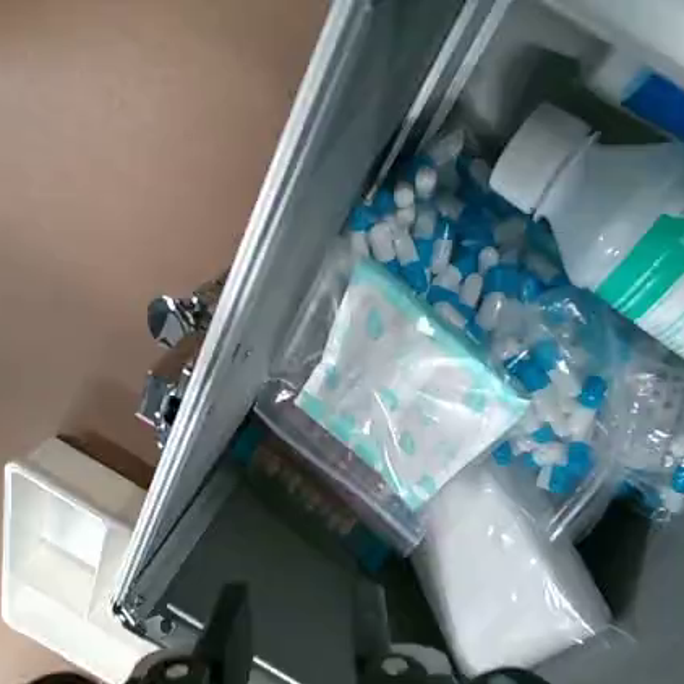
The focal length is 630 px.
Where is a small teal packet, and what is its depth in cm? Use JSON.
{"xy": [407, 381], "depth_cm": 20.1}
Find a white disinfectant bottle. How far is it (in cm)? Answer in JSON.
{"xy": [660, 243], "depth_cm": 16.0}
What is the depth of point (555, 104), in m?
0.18
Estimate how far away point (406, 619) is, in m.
0.27
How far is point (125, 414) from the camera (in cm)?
35.9
